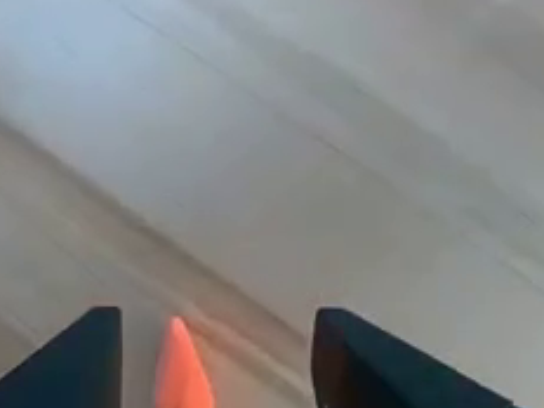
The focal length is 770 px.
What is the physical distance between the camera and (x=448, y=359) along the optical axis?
13.2 cm

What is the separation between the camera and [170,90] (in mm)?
128

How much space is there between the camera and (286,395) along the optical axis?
132 millimetres

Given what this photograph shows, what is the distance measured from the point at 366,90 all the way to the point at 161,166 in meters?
0.036

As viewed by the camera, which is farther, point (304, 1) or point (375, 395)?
point (304, 1)

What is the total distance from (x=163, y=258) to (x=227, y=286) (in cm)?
1.2

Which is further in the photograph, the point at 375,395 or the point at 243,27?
the point at 243,27

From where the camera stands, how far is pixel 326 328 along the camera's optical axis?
102 mm

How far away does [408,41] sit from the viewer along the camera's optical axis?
0.421 feet

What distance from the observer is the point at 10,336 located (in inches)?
5.16

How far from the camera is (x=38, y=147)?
0.422ft

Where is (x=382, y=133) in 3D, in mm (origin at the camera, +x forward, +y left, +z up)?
(129, -18, 12)

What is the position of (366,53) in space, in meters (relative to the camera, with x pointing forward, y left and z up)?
(0.128, -0.015, 0.025)

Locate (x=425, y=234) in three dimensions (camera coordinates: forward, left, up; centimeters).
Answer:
(13.1, -2.5, -0.5)

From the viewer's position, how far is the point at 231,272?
131 mm

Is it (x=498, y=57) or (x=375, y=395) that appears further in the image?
(x=498, y=57)

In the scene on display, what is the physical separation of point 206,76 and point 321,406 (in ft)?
0.188

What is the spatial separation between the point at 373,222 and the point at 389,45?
0.095 feet

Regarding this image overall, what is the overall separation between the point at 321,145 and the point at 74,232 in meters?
0.045

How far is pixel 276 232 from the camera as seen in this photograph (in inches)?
5.13

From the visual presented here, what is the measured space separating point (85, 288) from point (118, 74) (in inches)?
1.48
